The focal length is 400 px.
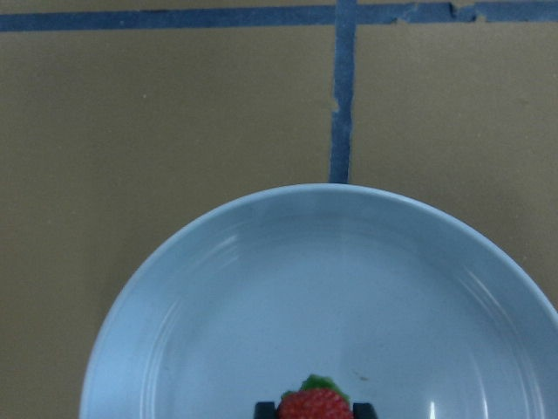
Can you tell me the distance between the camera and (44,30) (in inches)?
8.26

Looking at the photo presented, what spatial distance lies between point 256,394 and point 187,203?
0.305ft

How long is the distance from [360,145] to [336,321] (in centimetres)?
8.0

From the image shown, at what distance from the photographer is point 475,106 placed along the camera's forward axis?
0.587 ft

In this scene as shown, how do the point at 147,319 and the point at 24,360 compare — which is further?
the point at 24,360

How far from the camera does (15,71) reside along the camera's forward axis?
21.1 cm

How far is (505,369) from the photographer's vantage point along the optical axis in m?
0.165

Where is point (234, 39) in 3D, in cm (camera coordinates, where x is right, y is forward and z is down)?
(-2.2, 19.6, -8.2)

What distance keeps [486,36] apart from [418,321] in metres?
0.131

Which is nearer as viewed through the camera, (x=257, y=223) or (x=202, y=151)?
(x=257, y=223)

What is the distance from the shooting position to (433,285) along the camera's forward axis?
17.3cm

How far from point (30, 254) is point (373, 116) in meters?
0.182

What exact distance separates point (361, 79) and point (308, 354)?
12.7 centimetres

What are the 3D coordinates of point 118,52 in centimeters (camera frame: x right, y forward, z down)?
(-8.2, 20.3, -7.8)

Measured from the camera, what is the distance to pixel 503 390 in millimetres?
165

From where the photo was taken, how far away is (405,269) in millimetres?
175

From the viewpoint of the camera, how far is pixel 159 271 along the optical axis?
17.0 cm

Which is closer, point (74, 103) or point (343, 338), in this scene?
point (343, 338)

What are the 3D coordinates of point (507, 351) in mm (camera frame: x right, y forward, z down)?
(92, 163, 58)

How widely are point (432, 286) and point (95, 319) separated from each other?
0.159 metres

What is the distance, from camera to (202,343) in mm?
183
